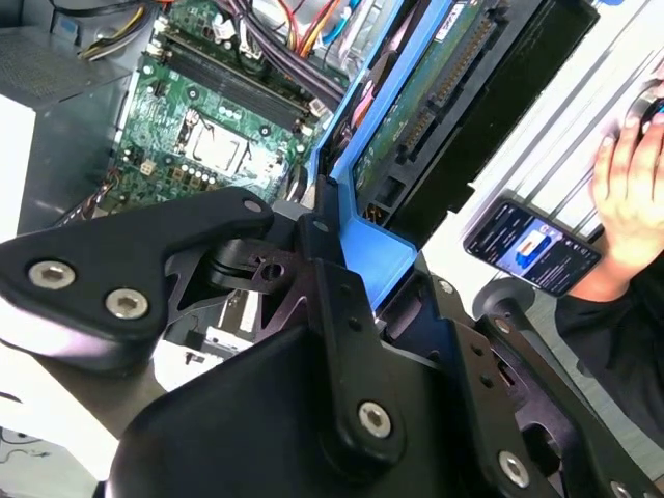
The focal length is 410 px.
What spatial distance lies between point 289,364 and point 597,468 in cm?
6.4

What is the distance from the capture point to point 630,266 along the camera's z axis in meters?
0.49

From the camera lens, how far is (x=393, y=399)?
0.07 metres

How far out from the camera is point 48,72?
1.001 ft

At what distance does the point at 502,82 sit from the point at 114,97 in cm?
37.4

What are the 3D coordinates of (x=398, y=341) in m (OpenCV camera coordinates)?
(0.021, 0.029, 0.125)

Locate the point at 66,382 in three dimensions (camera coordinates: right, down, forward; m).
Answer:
(-0.041, 0.021, 0.063)

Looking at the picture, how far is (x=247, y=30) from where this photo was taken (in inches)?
12.64

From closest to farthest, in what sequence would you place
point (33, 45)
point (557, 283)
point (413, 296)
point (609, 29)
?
point (413, 296)
point (33, 45)
point (609, 29)
point (557, 283)

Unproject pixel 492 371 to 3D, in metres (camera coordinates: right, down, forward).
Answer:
(0.036, 0.028, 0.090)

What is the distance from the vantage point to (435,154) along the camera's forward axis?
0.391 ft

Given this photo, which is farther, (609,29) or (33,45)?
(609,29)

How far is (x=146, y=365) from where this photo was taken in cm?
7.0

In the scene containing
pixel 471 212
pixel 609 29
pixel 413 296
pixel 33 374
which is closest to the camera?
pixel 33 374

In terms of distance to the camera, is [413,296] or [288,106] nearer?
[413,296]

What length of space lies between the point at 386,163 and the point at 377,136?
2.6cm

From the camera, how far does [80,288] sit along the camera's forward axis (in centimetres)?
6.5

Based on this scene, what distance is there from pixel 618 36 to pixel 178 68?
40.9 centimetres

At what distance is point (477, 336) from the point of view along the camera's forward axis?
0.330ft

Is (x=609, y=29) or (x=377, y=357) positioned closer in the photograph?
(x=377, y=357)

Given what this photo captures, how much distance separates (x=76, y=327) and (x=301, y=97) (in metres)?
0.35

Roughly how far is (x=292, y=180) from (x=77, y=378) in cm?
33.3

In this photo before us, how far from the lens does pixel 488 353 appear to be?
0.10 m
